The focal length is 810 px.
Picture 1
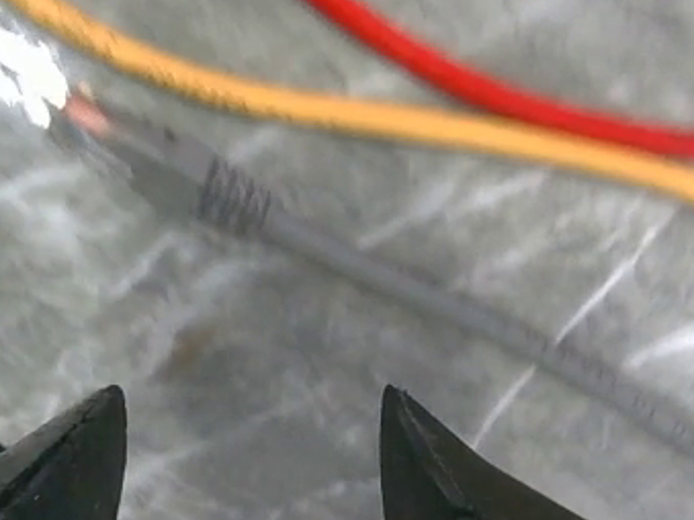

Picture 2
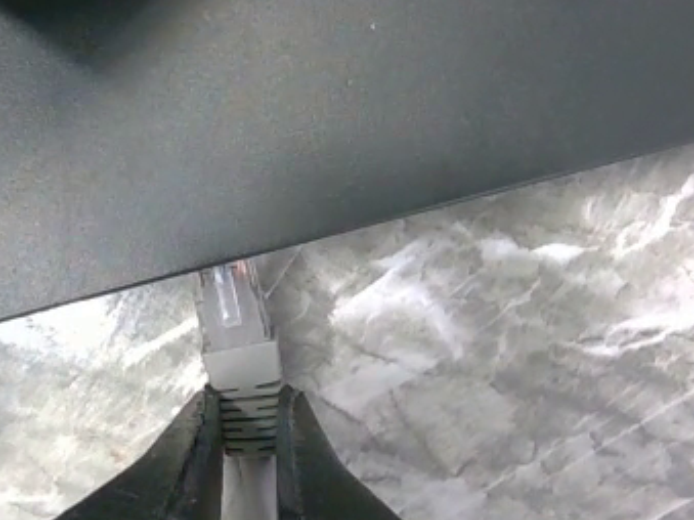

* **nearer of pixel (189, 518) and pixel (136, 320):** Pixel (189, 518).
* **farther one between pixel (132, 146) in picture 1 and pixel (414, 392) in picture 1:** Pixel (414, 392) in picture 1.
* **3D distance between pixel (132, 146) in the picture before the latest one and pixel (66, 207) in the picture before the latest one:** 0.018m.
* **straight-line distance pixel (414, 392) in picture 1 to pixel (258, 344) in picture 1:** 0.036m.
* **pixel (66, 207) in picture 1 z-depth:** 0.157m.
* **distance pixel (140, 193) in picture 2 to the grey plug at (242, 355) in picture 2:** 0.036m.
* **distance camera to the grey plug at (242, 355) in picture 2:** 0.144m.
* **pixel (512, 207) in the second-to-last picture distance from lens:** 0.168m.
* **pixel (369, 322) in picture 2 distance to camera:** 0.153m.
